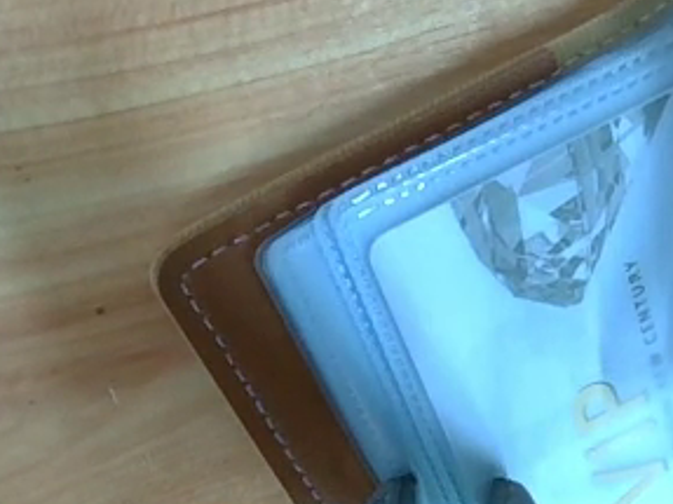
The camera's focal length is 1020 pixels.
1. Where along the depth axis is pixel (x=78, y=123), counting from the camera, in cm? Number only.
12.8
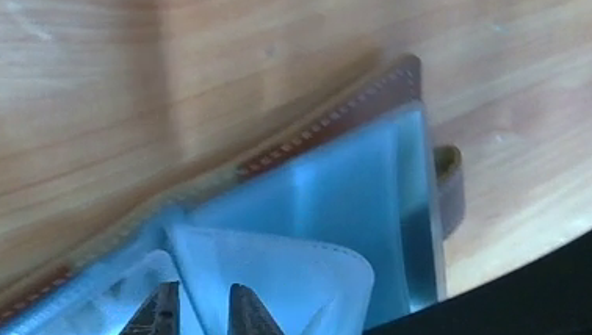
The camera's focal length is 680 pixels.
2. Where along the depth axis is pixel (x=196, y=43), counting from the camera, in cm? Number only.
14.3
